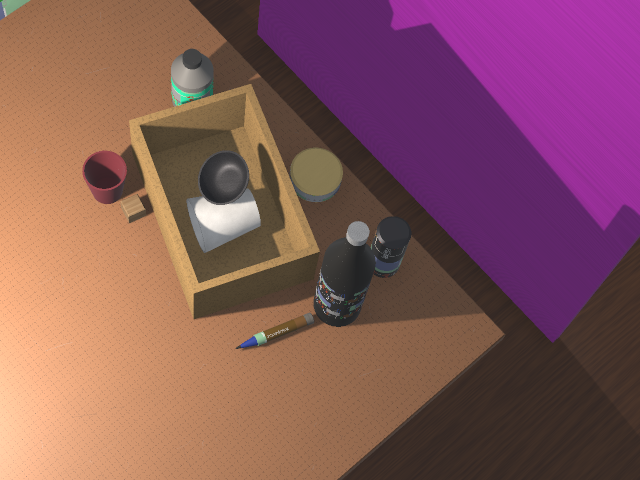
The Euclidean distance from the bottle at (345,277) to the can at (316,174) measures 0.3 m.
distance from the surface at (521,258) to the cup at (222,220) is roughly 0.9 m
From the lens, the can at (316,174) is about 2.2 m away.
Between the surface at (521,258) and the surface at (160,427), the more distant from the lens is the surface at (521,258).
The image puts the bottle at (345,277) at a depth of 1.9 m.
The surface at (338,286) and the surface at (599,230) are 0.7 m apart.
